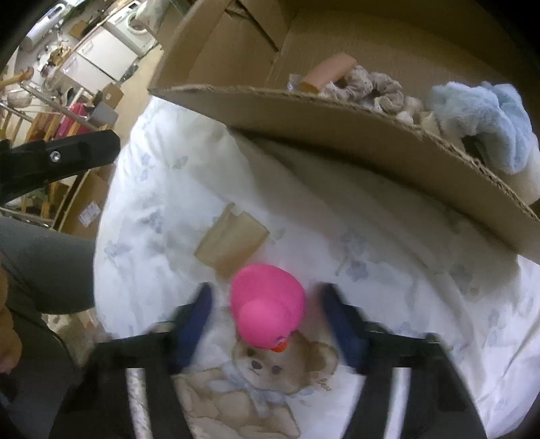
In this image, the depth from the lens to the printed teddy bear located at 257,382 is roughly 117 millimeters.
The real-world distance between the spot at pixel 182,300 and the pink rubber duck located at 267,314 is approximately 84 millimeters.
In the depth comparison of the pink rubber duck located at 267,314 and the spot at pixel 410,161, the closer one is the spot at pixel 410,161.
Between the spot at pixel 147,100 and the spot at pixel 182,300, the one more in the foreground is the spot at pixel 182,300.
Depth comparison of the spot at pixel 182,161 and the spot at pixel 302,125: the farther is the spot at pixel 182,161.
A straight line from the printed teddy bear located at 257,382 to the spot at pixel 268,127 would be 163 millimeters long.
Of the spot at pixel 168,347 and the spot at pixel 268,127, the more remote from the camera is the spot at pixel 268,127.
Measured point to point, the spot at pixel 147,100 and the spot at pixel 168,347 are 1627 millimeters apart.
